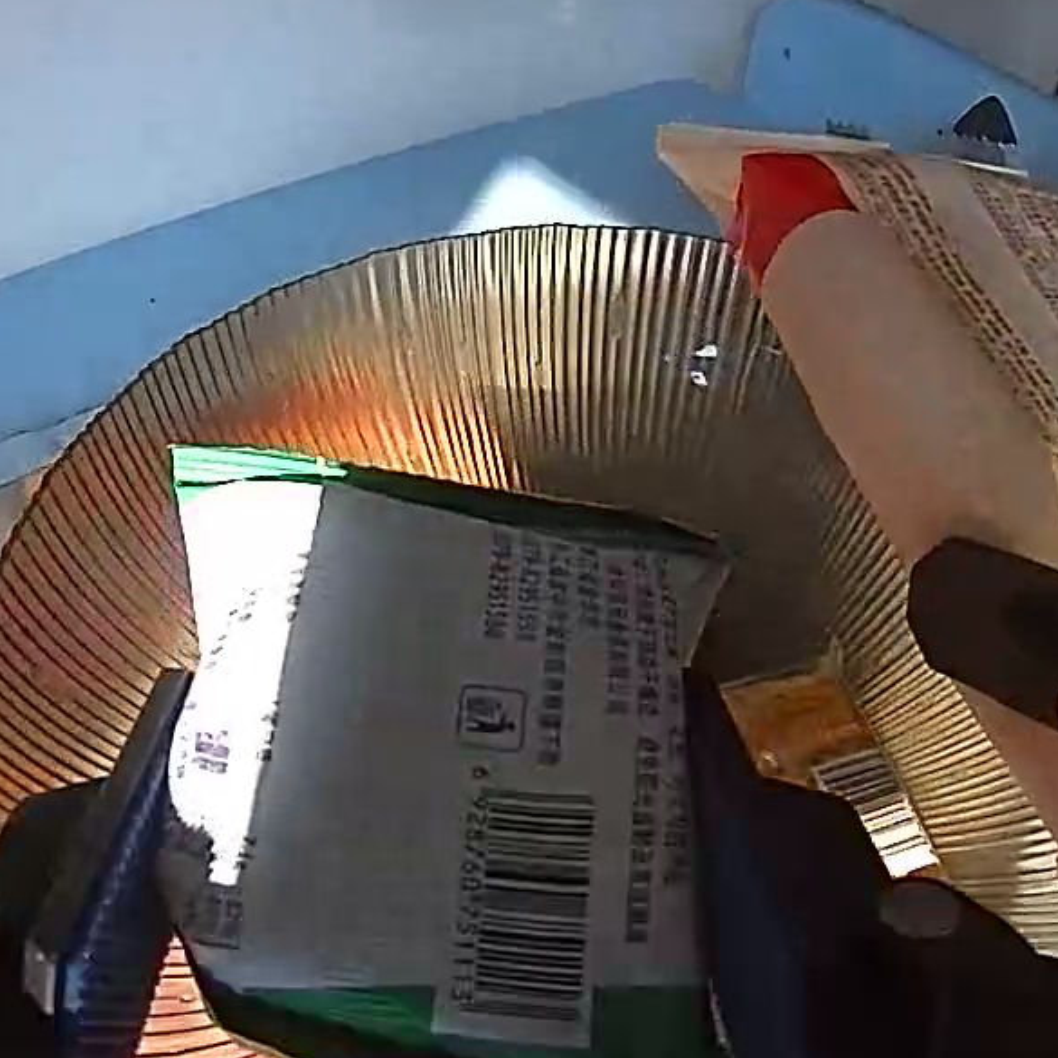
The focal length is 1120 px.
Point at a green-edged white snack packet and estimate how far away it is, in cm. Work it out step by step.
Pixel: (449, 746)
Edges: (172, 761), (688, 770)
Apparent size = √((688 − 172)² + (770 − 761)²) = 516 px
Actual size ≈ 4.8 cm
Distance = focal length × actual size ÷ apparent size = 1120 × 4.8 ÷ 516 = 10.4 cm
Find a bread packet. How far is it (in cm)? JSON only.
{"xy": [1031, 386], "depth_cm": 14.8}
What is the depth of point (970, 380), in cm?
14.5
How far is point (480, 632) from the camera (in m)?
0.11
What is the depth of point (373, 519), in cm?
11.5
